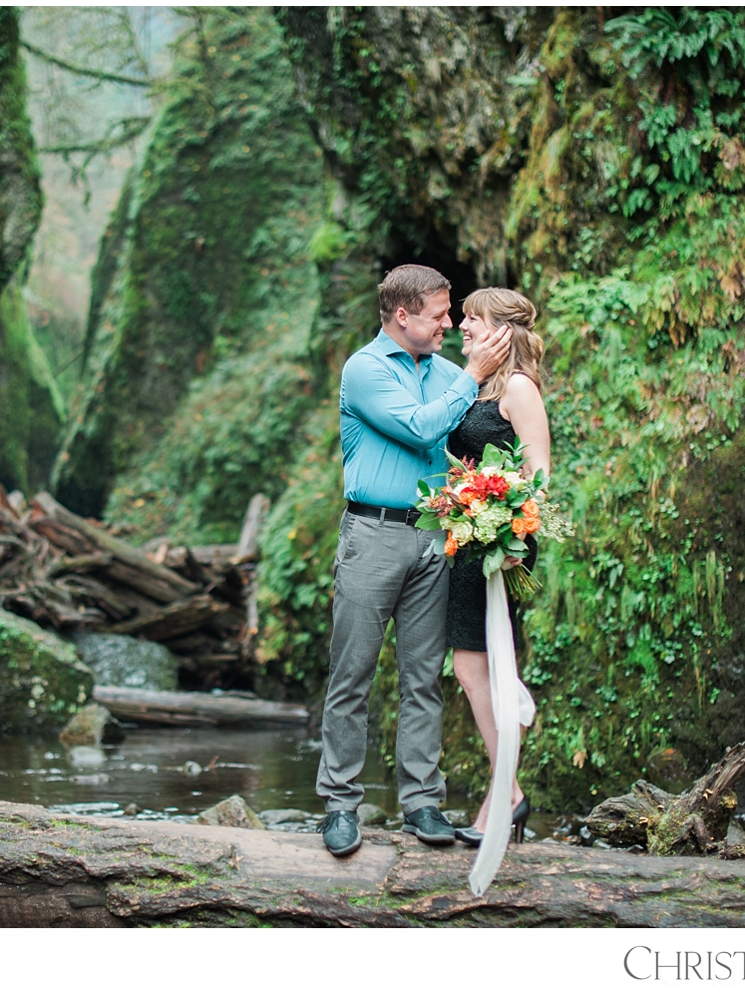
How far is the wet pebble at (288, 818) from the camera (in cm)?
688.3
